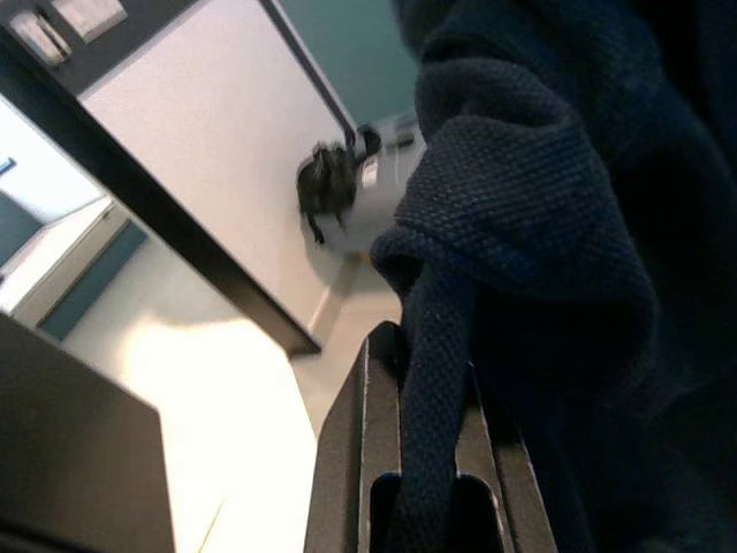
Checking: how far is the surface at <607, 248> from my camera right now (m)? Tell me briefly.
The surface at <607, 248> lies at roughly 0.067 metres from the camera.
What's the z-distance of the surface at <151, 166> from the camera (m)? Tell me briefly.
The surface at <151, 166> has a depth from the camera of 1.042 metres.
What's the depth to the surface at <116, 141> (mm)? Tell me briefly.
The surface at <116, 141> lies at roughly 1001 millimetres from the camera.
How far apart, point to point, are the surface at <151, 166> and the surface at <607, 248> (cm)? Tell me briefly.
The real-world distance between the surface at <151, 166> and the surface at <607, 248> is approximately 113.7 centimetres.
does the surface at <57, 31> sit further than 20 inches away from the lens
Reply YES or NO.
YES
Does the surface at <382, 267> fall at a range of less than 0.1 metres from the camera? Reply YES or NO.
YES
